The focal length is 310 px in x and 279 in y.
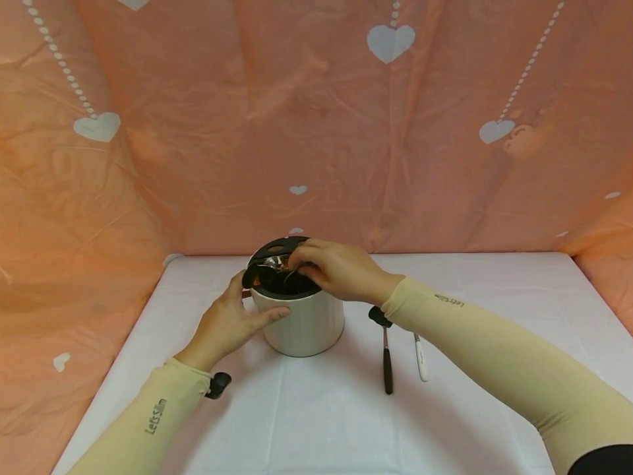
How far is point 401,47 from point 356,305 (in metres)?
0.521

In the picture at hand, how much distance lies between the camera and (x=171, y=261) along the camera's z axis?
0.812m

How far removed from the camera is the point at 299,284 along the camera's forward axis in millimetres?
488

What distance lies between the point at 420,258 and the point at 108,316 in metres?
0.663

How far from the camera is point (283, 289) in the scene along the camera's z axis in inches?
19.12

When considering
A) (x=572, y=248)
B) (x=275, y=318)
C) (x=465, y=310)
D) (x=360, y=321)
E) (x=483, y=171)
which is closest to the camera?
(x=465, y=310)

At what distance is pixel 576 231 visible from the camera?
2.216 feet

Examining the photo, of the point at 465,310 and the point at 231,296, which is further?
the point at 231,296

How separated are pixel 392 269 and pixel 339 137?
37.9cm

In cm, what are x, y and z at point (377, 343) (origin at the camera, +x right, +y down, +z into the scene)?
(11.9, 23.2, 60.3)

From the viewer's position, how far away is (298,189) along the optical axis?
59.0cm

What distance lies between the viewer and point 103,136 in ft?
1.686

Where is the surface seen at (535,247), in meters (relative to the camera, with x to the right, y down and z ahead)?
(0.557, 0.028, 0.741)

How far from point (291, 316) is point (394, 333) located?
251 millimetres

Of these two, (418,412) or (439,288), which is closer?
(418,412)

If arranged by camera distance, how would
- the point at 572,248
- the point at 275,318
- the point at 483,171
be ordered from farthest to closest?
1. the point at 572,248
2. the point at 483,171
3. the point at 275,318

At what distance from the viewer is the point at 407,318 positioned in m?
0.362

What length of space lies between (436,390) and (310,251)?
0.362 m

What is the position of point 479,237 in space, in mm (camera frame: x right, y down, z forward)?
(395, 1, 720)

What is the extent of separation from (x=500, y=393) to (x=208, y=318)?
389 millimetres

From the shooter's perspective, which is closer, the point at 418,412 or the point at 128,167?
the point at 418,412

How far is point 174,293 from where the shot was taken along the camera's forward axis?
2.428ft

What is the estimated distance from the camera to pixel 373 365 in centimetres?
57.1
